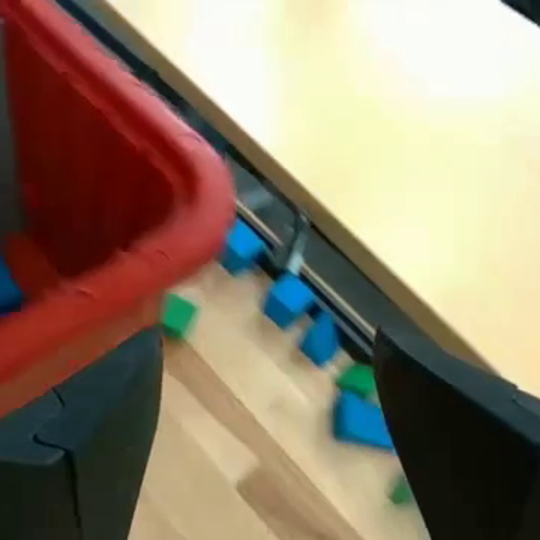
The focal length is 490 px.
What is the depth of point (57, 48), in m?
0.242
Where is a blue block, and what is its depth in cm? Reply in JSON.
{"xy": [359, 414], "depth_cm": 36.8}
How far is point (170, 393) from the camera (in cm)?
36.1
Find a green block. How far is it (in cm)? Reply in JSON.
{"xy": [179, 308], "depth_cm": 38.8}
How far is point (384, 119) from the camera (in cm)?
57.1
